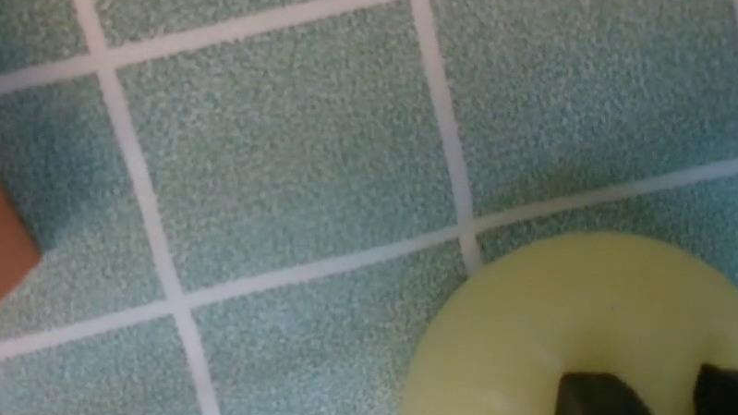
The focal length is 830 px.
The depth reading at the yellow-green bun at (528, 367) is 11 centimetres.
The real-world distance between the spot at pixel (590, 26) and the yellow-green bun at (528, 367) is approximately 5 centimetres.
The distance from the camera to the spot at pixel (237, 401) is 14 centimetres.
